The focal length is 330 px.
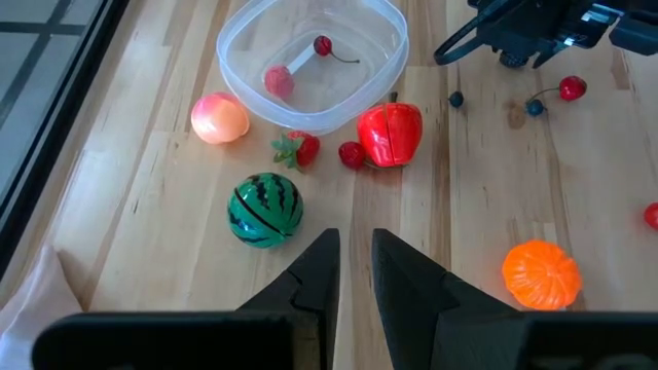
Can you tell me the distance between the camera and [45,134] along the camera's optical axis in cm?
34.6

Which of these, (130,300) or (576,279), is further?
(130,300)

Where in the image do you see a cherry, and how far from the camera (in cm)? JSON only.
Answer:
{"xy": [323, 45], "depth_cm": 36.2}

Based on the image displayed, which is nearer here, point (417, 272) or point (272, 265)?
point (417, 272)

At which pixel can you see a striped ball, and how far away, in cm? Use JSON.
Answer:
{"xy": [265, 209], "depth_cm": 25.0}

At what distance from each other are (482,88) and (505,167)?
0.089 m

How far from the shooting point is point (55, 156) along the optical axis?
0.348 m

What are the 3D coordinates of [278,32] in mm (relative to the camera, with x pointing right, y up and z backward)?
(-63, 184, -392)

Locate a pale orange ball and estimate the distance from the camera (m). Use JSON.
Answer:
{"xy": [219, 117], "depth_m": 0.310}

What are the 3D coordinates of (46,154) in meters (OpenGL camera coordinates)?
(-0.296, 0.035, -0.342)

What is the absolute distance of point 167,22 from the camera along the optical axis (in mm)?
415

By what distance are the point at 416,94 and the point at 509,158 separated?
110mm

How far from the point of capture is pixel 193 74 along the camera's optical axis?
37.9 centimetres

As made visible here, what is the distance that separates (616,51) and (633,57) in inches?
0.64

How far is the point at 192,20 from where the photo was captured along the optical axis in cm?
41.3

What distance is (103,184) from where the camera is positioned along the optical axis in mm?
335

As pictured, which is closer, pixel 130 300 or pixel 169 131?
pixel 130 300

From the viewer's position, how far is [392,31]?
37.9cm

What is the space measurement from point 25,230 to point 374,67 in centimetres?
38.9

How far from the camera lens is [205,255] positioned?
0.299m
